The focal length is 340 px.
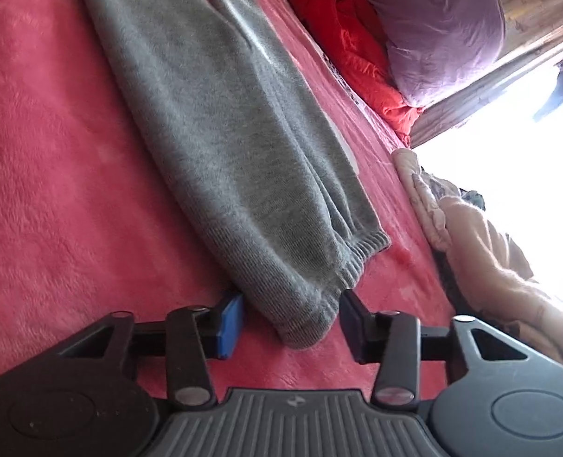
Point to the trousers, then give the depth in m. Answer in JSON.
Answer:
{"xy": [214, 97], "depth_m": 0.194}

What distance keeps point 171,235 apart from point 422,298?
0.313m

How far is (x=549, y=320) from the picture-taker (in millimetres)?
345

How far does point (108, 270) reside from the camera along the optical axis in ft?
0.361

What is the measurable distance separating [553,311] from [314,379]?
15.56 inches

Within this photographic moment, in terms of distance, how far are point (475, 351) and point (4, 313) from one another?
0.397ft

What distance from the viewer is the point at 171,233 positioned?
0.471 ft

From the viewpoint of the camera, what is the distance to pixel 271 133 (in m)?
0.214

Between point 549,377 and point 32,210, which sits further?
point 32,210

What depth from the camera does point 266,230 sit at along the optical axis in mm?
173

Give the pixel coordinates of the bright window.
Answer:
(552, 157)

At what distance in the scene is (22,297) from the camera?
0.077 metres

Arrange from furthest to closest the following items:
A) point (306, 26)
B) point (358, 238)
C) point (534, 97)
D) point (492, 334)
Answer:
point (534, 97)
point (306, 26)
point (358, 238)
point (492, 334)

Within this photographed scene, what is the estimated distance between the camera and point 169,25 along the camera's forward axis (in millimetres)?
184

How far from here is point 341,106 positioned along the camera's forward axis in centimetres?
46.3

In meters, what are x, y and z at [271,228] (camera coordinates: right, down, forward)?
(-0.005, 0.000, 0.177)

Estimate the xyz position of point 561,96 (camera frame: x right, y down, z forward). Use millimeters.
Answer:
(2347, -1086, 2023)

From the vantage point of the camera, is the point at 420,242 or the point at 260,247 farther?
the point at 420,242

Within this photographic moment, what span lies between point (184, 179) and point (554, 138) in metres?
3.536
